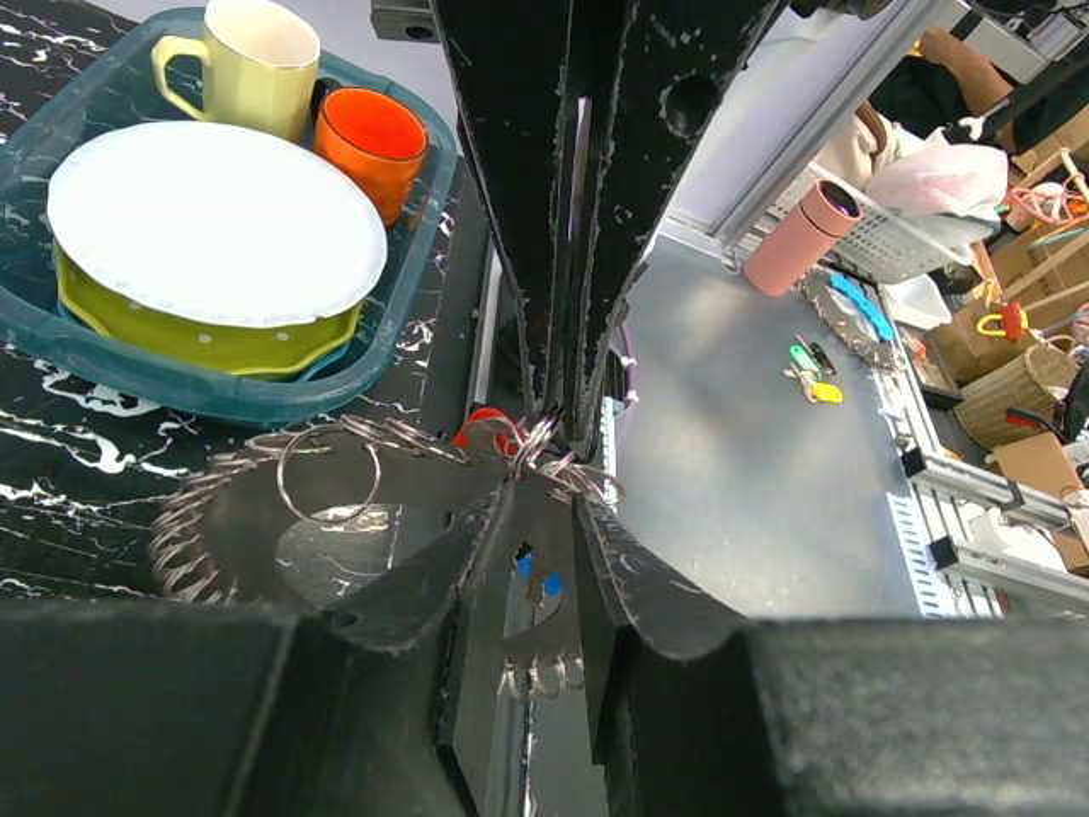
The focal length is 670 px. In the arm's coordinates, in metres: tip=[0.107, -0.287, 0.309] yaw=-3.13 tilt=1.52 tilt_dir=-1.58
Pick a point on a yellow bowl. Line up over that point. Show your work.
Yellow bowl: pixel (274, 353)
Spot straight below the gripper: (538, 500)
Error right in the image ≈ -0.086 m
Error up in the image ≈ 0.213 m
Image right, in the arm's axes = (cos(yaw), sin(yaw)) = (cos(-3.13), sin(-3.13)) = (-1.000, -0.012)
Image up, in the arm's axes = (-sin(yaw), cos(yaw)) = (0.012, -1.000)
Move = error right * image right + error up * image up = -0.086 * (-1.000, -0.012) + 0.213 * (0.012, -1.000) = (0.089, -0.212) m
Target = tip + move = (0.107, -0.287) + (0.089, -0.212) = (0.196, -0.499) m
Distance to move = sqrt(0.089^2 + (-0.212)^2) = 0.230 m
Lined up to begin with (within 0.02 m)? 0.230 >= 0.02, so no
